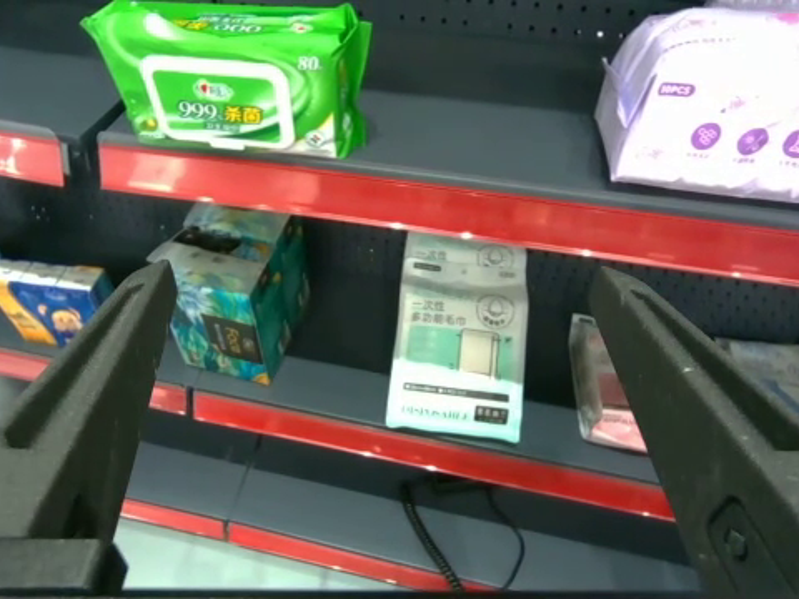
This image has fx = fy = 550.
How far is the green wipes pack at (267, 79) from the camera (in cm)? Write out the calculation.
Physical size ≈ 19.0 cm
Opposite edges: (110, 75), (360, 82)
Size in pixels = √((360 - 110)² + (82 - 75)²) = 250 px
Depth = focal length · physical size / size in pixels = 550 · 19.0 / 250 = 41.8 cm
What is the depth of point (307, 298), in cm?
83.5
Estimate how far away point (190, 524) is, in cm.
96.4
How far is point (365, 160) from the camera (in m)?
0.44
